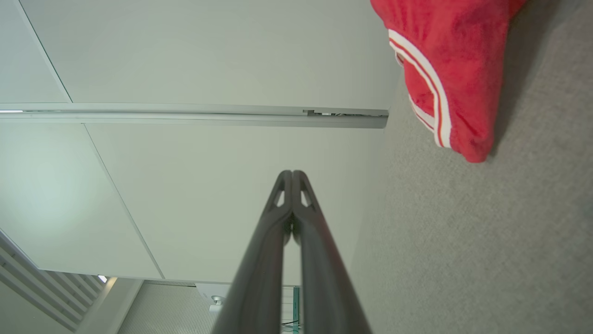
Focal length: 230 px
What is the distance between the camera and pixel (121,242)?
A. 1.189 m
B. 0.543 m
A
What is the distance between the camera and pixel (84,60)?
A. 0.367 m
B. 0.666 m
B
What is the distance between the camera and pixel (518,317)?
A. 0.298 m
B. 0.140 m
B
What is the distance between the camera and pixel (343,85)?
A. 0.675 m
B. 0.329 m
A
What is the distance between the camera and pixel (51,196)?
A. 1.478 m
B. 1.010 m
B
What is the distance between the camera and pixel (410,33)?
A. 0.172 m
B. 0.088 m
A
